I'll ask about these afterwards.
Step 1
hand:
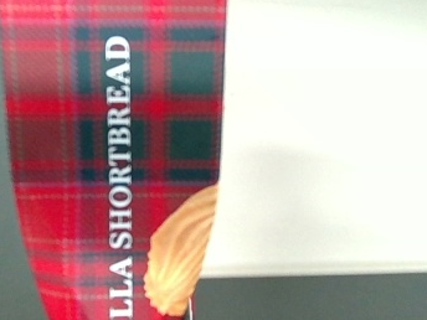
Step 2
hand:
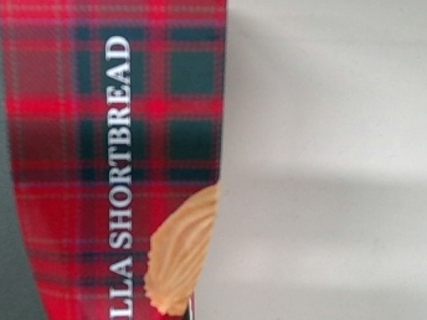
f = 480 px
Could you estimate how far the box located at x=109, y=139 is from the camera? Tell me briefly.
Maybe 85 millimeters.
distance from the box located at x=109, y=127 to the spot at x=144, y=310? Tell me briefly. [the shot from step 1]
About 36 millimeters.
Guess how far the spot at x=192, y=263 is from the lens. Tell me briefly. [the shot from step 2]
Roughly 93 millimeters from the viewpoint.
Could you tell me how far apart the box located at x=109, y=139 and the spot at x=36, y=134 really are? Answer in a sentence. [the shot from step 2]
I get 13 millimeters.
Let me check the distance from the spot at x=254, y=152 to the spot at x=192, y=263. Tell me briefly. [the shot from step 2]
Roughly 137 millimeters.
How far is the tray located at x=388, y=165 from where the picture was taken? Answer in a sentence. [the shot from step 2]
It's roughly 236 millimeters from the lens.
